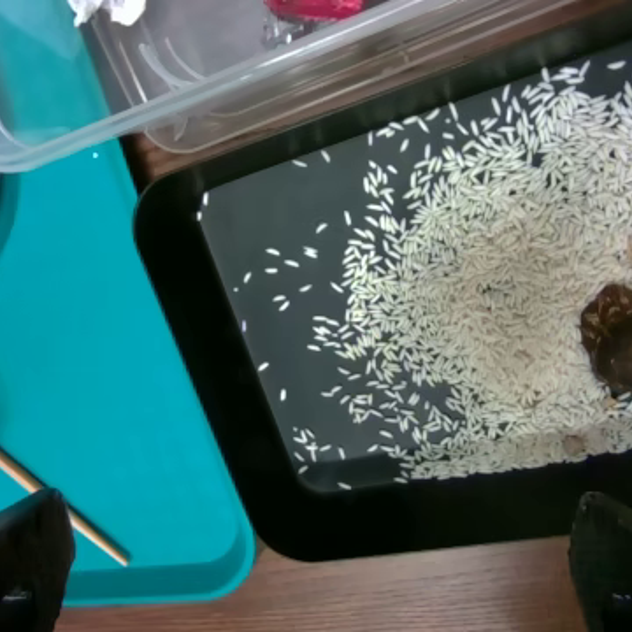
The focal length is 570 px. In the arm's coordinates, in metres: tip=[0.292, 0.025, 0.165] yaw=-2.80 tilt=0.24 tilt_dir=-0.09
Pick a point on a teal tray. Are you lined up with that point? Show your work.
Teal tray: at (44, 343)
Going straight down, the gripper lands at: (405, 273)
Offset right in the picture ≈ -0.195 m
Offset up in the picture ≈ -0.054 m
Picture right, in the arm's axes = (cos(yaw), sin(yaw)) = (cos(-2.80), sin(-2.80)) = (-0.942, -0.335)
Picture up, in the arm's axes = (-sin(yaw), cos(yaw)) = (0.335, -0.942)
Move = offset right × picture right + offset up × picture up = -0.195 × (-0.942, -0.335) + (-0.054) × (0.335, -0.942) = (0.166, 0.116) m
Target = tip + move = (0.292, 0.025) + (0.166, 0.116) = (0.458, 0.141) m
Length of the move = √(0.166² + 0.116²) = 0.203 m
Lined up (within 0.02 m)? 0.203 ≥ 0.02, so no
